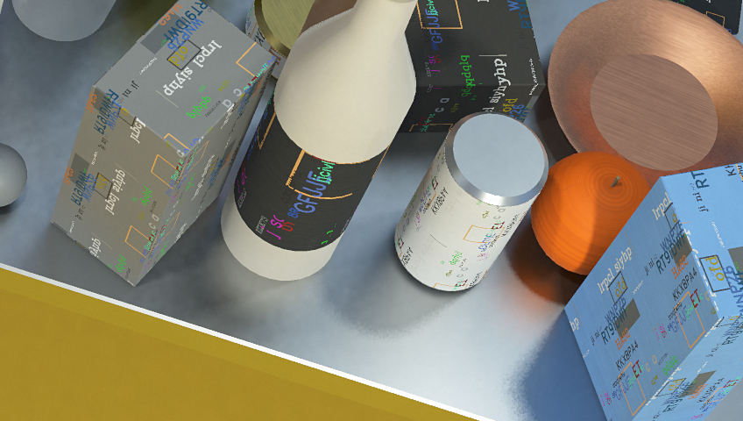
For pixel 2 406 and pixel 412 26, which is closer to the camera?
pixel 412 26

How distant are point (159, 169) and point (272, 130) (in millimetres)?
74

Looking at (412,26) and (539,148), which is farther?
(412,26)

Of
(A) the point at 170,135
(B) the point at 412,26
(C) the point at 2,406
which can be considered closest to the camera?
(A) the point at 170,135

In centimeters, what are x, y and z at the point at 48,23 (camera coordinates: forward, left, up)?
(156.5, 20.6, 11.9)

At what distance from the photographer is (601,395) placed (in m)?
1.56

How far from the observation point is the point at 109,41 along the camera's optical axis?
5.234 ft

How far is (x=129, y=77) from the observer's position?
1391 millimetres

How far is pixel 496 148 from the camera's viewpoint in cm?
148.5

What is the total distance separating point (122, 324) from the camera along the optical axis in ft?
5.01

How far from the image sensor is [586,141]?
5.376ft

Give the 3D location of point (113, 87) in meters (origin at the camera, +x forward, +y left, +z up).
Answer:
(1.385, 0.146, 0.070)

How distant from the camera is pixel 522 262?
1.60 m

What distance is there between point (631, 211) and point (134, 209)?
32.1cm

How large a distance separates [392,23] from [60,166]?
11.94 inches

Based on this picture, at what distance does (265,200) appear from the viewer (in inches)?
58.12

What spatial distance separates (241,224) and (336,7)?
0.15 m
